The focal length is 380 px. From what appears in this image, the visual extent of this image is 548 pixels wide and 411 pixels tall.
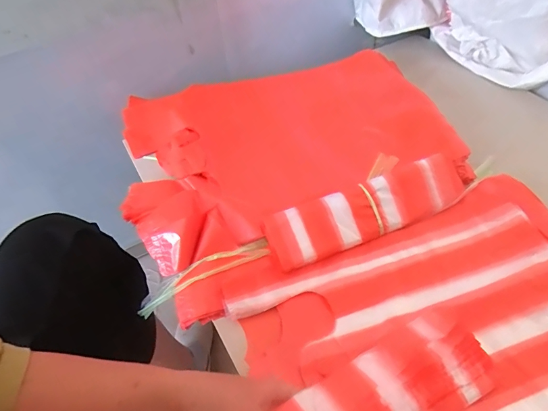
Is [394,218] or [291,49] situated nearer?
[394,218]

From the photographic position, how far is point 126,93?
84.8 cm

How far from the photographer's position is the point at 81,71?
0.760 meters

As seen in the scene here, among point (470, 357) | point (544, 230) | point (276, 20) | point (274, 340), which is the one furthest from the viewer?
point (276, 20)

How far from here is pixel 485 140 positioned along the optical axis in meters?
0.959

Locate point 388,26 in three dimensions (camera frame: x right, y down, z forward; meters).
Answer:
(0.259, -0.403, 0.860)

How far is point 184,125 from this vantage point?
70.3 cm

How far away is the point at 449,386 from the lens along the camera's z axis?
0.396 m

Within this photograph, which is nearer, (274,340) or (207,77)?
(274,340)

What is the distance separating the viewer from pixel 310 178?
1.994 ft

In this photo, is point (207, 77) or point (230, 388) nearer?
point (230, 388)

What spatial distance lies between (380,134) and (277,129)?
6.74 inches

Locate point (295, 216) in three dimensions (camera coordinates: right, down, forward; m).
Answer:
(0.031, 0.016, 0.544)

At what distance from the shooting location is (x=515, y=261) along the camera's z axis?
1.695 ft

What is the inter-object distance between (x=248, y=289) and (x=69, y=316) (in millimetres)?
293

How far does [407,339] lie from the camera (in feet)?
1.448

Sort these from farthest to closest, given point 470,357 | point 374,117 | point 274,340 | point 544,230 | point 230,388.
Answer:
point 374,117, point 544,230, point 274,340, point 470,357, point 230,388

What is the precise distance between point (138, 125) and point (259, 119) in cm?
24.0

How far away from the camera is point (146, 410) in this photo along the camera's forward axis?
33.8 cm

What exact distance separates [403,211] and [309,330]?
0.737 feet

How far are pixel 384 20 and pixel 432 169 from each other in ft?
1.464

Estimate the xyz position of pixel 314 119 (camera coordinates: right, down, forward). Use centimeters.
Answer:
(7.0, -14.9, 65.9)

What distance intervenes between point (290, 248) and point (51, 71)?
581 millimetres
